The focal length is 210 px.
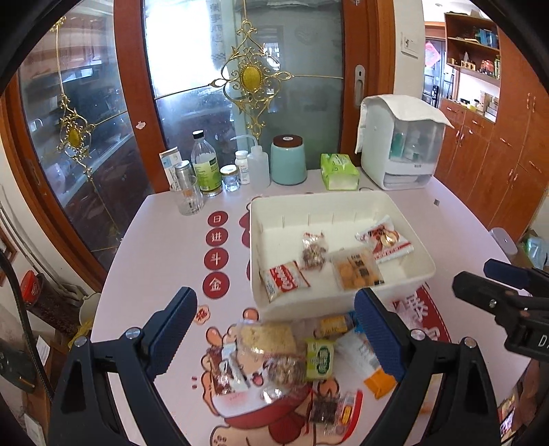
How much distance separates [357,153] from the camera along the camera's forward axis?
2.247 feet

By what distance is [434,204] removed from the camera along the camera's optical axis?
0.542 meters

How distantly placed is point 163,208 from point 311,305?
1.761ft

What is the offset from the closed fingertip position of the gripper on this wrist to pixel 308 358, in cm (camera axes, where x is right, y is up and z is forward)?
(5.2, -15.1, 13.9)

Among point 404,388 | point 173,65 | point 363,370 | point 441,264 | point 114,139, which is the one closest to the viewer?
point 404,388

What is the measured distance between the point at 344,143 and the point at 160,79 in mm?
649

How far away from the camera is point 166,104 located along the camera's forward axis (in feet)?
1.619

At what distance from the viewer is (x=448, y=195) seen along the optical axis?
58.0cm

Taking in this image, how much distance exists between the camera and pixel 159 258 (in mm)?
450

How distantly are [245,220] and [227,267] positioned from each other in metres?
0.146

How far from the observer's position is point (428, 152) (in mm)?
506

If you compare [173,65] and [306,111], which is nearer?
[173,65]

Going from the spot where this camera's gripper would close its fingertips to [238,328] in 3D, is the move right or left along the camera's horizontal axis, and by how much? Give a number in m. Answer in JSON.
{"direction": "left", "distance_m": 0.059}

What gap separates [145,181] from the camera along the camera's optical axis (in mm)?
696

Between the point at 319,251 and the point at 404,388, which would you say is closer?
the point at 404,388

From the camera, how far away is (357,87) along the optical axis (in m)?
0.535

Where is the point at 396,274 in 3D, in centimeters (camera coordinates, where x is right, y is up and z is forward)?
(25.5, -8.6, 37.7)

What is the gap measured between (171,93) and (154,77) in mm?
84

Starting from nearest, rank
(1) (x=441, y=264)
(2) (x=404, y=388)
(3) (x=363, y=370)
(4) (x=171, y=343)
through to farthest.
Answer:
(2) (x=404, y=388)
(4) (x=171, y=343)
(3) (x=363, y=370)
(1) (x=441, y=264)

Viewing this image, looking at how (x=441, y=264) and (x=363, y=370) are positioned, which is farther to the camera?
(x=441, y=264)

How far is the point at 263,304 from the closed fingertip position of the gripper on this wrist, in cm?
22.9

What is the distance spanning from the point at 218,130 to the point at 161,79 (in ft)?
0.850

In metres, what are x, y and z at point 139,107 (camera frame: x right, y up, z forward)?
(-0.404, 0.377, 0.457)

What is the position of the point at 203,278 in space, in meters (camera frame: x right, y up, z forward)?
(-0.143, -0.092, 0.408)

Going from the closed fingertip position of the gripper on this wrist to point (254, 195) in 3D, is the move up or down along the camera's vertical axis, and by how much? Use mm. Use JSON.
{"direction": "up", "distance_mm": 145}

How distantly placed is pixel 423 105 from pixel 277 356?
73.2 cm

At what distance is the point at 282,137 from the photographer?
0.577 metres
